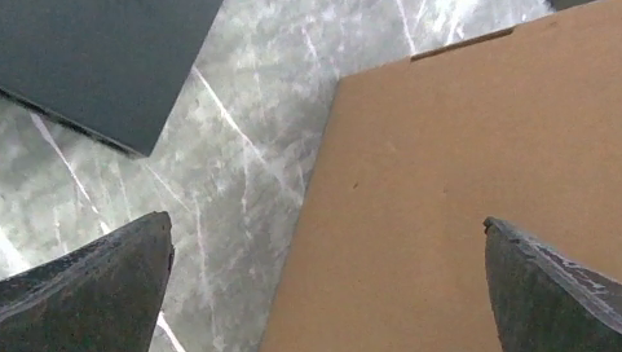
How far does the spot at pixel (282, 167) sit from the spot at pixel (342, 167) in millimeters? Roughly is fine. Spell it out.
thirty-four millimetres
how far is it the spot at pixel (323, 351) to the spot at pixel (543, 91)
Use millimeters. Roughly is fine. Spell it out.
one hundred thirty-eight millimetres
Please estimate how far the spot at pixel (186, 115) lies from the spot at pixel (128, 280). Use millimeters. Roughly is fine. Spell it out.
one hundred fifty-one millimetres
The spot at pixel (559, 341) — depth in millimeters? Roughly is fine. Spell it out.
ninety-four millimetres
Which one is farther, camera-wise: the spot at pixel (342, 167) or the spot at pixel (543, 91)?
the spot at pixel (342, 167)
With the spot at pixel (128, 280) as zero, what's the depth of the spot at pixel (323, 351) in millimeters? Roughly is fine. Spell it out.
one hundred sixteen millimetres
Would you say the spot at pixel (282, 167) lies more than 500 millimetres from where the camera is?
no
